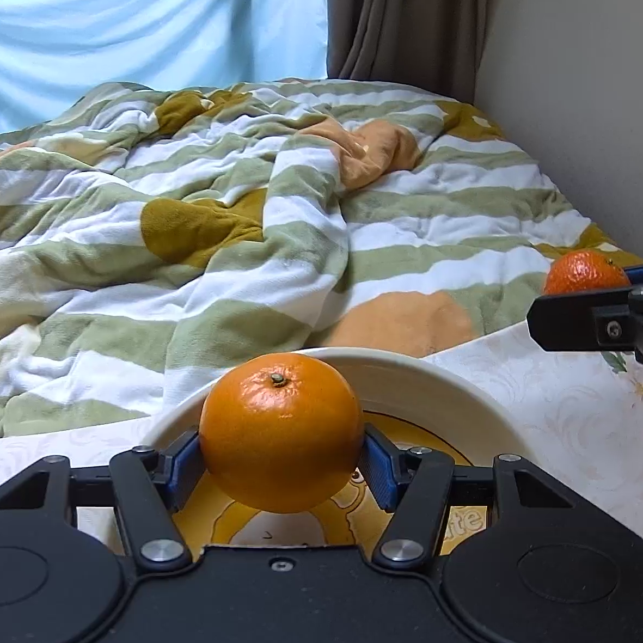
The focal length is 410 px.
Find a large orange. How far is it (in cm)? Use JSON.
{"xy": [280, 421], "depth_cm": 11.4}
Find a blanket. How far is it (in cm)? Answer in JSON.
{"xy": [78, 269], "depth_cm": 48.8}
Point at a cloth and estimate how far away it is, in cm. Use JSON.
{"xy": [401, 20], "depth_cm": 84.7}
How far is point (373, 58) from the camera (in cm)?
94.7
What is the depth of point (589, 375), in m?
0.207
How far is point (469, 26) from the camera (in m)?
0.791
